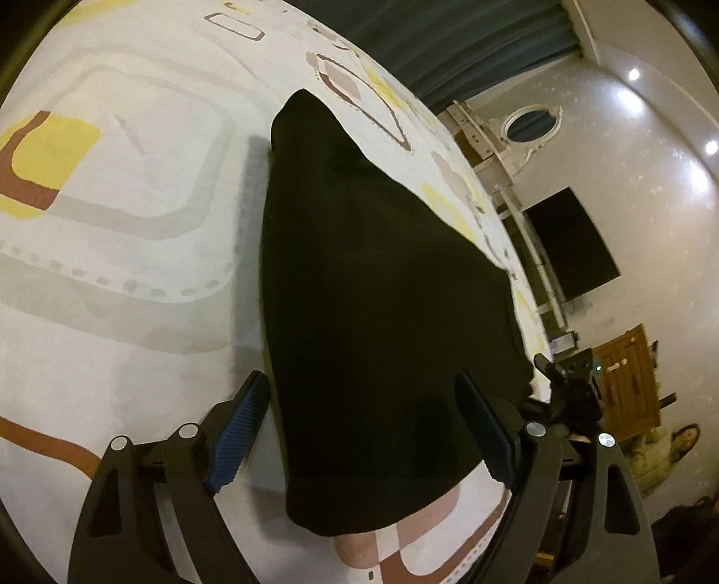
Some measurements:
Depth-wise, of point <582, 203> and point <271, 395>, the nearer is point <271, 395>.
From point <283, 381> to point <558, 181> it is 263cm.
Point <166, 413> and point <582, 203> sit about 253cm from each other.
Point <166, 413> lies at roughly 7cm from the camera.
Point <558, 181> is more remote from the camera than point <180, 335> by 168cm.
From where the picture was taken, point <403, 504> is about 10cm away.
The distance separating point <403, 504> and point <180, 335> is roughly 12cm.
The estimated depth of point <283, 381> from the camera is 11cm.
